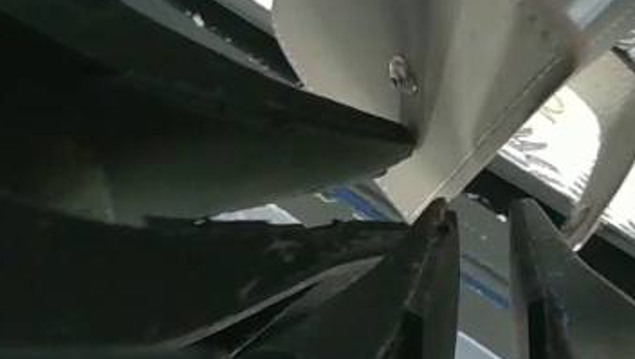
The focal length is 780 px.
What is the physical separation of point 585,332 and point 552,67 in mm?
56

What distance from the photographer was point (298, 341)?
84mm

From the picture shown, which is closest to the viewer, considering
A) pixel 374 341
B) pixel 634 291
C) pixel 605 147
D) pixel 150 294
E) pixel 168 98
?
pixel 374 341

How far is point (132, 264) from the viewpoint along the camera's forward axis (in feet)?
0.346

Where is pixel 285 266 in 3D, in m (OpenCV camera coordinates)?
(-0.004, 0.013, 0.126)

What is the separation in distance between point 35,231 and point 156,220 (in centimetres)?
2.3

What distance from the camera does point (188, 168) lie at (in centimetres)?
14.8

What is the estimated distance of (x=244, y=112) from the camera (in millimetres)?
137

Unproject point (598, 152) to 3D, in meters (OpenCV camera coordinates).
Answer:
(0.073, -0.007, 0.196)

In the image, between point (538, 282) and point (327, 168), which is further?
point (327, 168)

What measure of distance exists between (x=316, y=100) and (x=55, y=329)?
0.075m

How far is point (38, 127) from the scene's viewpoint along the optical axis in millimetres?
126

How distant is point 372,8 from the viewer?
16.1cm

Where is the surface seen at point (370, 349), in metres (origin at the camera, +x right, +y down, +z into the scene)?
(0.006, 0.017, 0.081)

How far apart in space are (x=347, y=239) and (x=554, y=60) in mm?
47

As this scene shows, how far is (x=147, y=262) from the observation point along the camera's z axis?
0.108 m

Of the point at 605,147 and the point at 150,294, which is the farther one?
the point at 605,147

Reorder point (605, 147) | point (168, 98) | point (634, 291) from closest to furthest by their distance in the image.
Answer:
point (168, 98) < point (605, 147) < point (634, 291)

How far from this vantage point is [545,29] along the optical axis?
120 millimetres

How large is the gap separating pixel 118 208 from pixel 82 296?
57 mm

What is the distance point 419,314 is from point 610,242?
6.35 inches

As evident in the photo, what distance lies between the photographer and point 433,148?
163 mm
